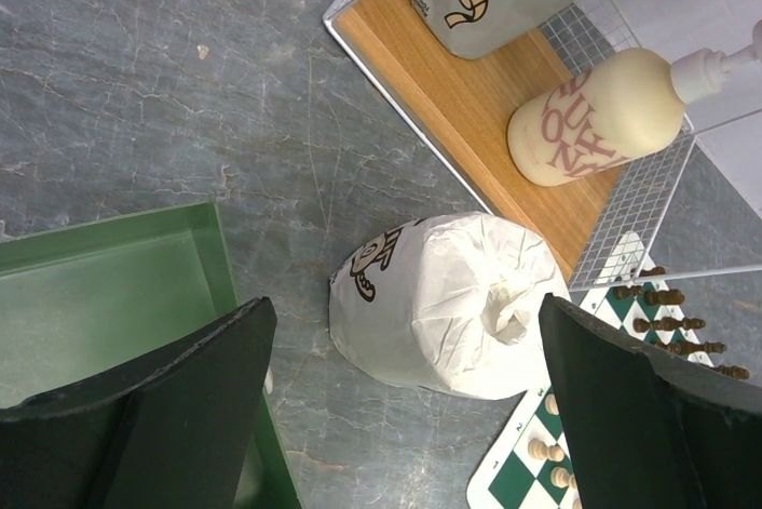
end effector lateral offset to the board seen at [511, 484] (cm) ... right: 8.0
jaw tips to the board seen at [511, 484] forward along the tool axis (cm) ... 1.0
